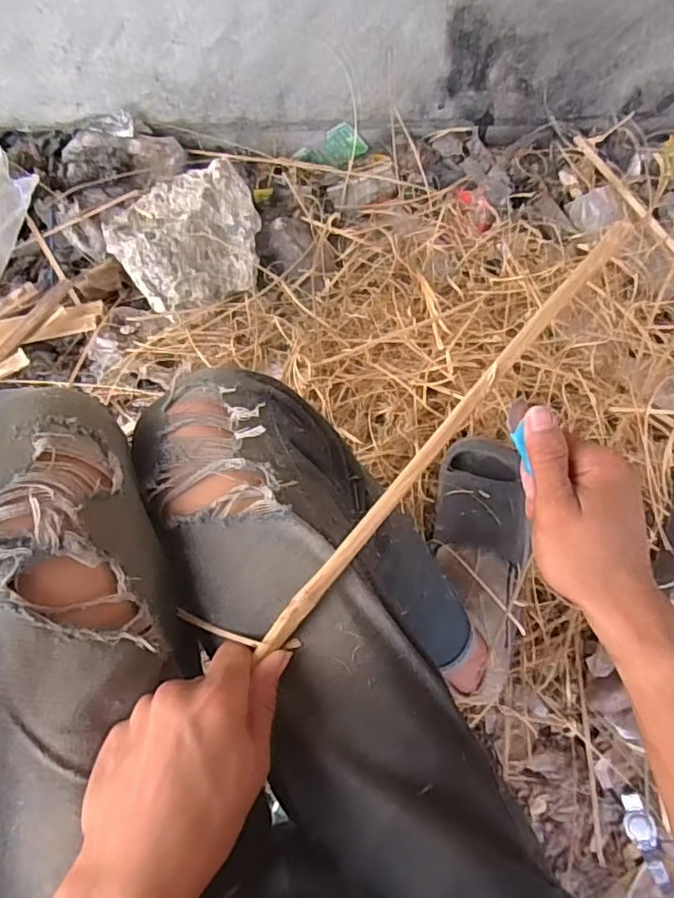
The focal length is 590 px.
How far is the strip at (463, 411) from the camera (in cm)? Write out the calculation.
Opposite edges: (626, 223), (257, 657)
Actual span ≈ 37.0 cm
Span in the image = √((626 − 257)² + (657 − 223)²) = 570 px
Distance from the camera = focal length × actual span ÷ span in the image = 590 × 37.0 ÷ 570 = 38.3 cm
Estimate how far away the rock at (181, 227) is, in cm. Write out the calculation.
Opposite edges: (106, 248), (250, 190)
Actual span ≈ 23.1 cm
Span in the image = √((250 − 106)² + (248 − 190)²) = 155 px
Distance from the camera = focal length × actual span ÷ span in the image = 590 × 23.1 ÷ 155 = 87.9 cm
